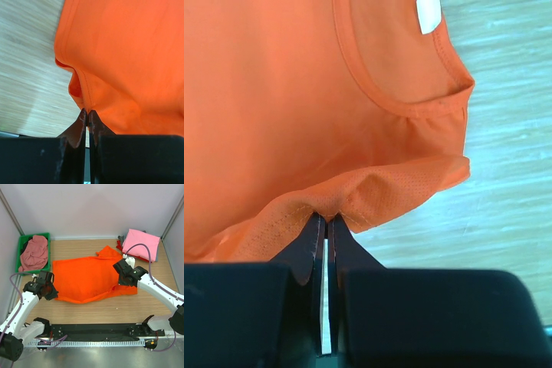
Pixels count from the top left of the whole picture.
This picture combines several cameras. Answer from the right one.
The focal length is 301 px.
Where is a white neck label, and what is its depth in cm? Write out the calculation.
Location: (428, 14)
Edges: (418, 17), (441, 17)
Apparent size = 441 - 418 = 23 px
Physical size ≈ 1.8 cm
Depth = focal length · physical size / apparent size = 301 · 1.8 / 23 = 23.6 cm
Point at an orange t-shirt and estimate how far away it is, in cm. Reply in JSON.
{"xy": [239, 100], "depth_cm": 26.2}
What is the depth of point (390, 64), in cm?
25.3
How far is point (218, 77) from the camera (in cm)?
25.7
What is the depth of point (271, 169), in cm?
27.8
